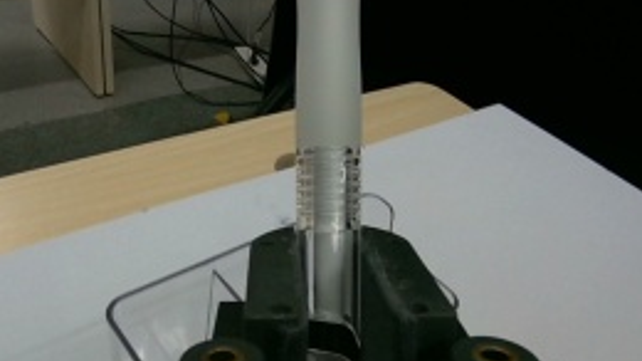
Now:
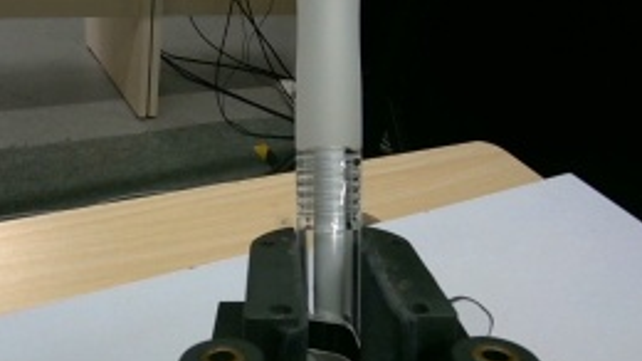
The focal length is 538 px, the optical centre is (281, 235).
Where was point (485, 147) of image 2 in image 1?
[423, 87]
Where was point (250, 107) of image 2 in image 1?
[208, 77]
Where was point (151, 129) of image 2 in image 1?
[110, 106]
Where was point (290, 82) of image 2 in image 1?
[245, 49]
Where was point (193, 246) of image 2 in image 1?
[146, 194]
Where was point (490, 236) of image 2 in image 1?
[422, 164]
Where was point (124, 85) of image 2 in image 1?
[78, 64]
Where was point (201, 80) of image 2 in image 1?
[155, 53]
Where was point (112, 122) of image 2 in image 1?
[70, 102]
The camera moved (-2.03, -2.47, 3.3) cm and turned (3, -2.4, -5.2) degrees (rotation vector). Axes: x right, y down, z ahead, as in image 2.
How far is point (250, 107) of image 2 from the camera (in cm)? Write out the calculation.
In image 1: (208, 77)
Lens distortion: small
Without the rotation = (208, 77) rotated by (-3, 2.4, 5.2) degrees = (245, 103)
Parallax in x = 245 - 250 = -5 px, too small to triangulate
Depth ≈ 192.1 cm
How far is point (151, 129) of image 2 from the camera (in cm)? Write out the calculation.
In image 1: (110, 106)
Lens distortion: small
Without the rotation = (110, 106) rotated by (-3, 2.4, 5.2) degrees = (147, 123)
Parallax in y = 123 - 129 = -6 px, too small to triangulate
Depth ≈ 170.9 cm
